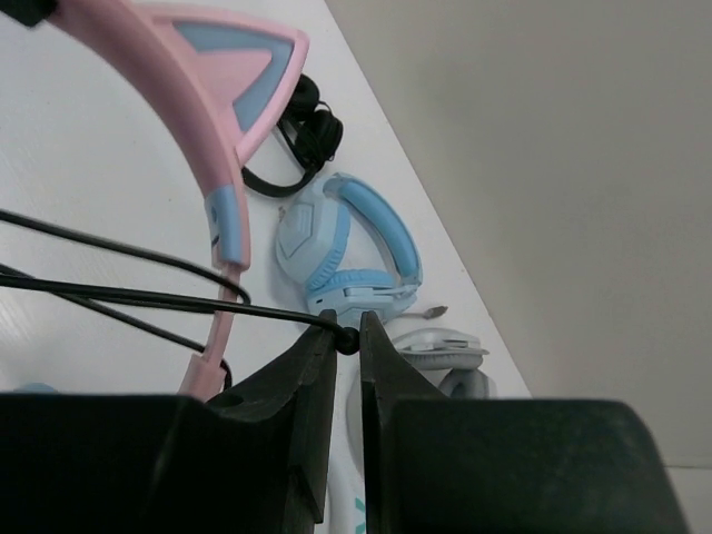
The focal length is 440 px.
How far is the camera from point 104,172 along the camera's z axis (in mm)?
416

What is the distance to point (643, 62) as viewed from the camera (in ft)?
1.690

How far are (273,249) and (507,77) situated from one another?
40.6 centimetres

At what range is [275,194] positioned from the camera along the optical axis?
20.74 inches

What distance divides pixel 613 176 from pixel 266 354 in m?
0.503

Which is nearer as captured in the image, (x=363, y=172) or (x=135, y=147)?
(x=135, y=147)

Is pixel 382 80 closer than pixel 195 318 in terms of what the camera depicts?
No

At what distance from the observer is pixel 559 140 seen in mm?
605

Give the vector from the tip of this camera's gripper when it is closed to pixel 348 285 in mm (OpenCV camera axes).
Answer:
(-12, 4, 323)

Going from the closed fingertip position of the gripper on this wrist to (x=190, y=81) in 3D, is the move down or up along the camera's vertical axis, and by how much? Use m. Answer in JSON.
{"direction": "up", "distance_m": 0.070}

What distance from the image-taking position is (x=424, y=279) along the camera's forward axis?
695 millimetres

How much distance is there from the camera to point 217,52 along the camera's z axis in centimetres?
12.8

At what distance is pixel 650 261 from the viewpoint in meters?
0.598

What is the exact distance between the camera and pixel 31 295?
35.2cm

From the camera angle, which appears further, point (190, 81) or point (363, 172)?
point (363, 172)

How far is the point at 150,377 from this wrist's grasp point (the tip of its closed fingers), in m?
0.320

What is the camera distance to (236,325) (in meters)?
0.463

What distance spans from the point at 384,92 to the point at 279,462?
2.470ft

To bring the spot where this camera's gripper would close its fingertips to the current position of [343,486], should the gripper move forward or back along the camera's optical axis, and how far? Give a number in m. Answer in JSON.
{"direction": "back", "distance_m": 0.090}

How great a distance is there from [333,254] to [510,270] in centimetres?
39.1

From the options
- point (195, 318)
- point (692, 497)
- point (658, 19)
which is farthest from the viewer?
point (692, 497)

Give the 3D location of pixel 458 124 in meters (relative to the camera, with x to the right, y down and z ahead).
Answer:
(0.146, -0.218, 0.681)

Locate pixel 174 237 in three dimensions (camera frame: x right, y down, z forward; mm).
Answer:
(-196, -27, 444)

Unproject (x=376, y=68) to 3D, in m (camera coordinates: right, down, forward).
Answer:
(0.018, -0.326, 0.725)

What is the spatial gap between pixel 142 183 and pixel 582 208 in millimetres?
567

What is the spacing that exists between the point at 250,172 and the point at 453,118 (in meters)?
0.348

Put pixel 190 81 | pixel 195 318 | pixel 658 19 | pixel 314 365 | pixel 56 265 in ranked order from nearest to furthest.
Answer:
pixel 314 365 → pixel 190 81 → pixel 56 265 → pixel 195 318 → pixel 658 19
